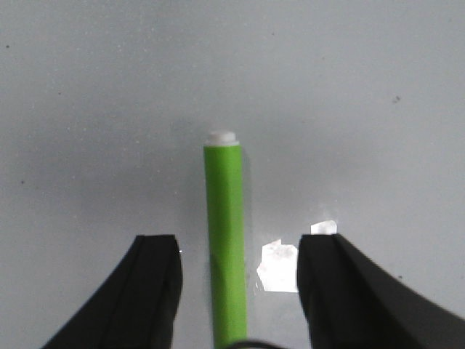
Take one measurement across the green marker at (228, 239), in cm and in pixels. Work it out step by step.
Physical size: about 1.6 cm
Opposite edges: (209, 240), (243, 239)
Apparent size = sqrt((243 - 209)^2 + (240 - 239)^2) = 34 px
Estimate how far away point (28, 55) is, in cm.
16.0
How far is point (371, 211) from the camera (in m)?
0.167
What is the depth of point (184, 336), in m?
0.174
